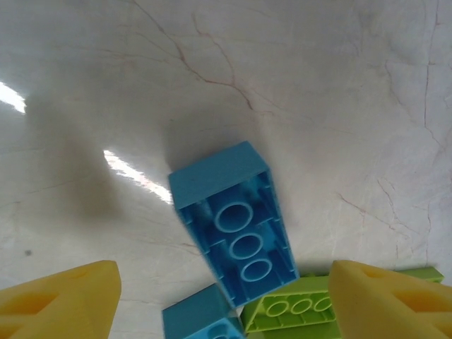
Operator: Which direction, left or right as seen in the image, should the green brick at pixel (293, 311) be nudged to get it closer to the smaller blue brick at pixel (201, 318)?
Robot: left
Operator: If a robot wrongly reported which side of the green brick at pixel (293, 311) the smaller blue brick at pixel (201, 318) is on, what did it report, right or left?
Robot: right
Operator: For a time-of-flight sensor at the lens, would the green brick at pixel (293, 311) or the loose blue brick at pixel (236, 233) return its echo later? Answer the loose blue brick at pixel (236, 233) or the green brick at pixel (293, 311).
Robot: the green brick
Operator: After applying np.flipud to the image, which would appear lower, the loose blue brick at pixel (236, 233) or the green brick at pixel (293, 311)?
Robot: the loose blue brick
